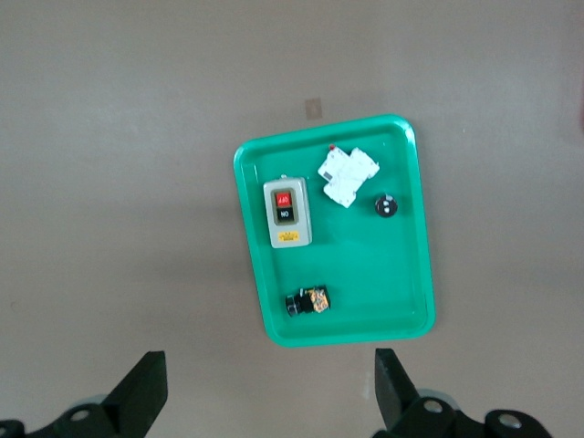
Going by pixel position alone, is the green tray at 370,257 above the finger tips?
Yes.
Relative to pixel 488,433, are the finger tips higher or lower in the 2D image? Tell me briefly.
The finger tips are higher in the 2D image.
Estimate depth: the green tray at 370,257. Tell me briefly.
From the viewpoint of this photo, the green tray at 370,257 is 53.9cm away.
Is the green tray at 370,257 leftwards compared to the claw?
No.
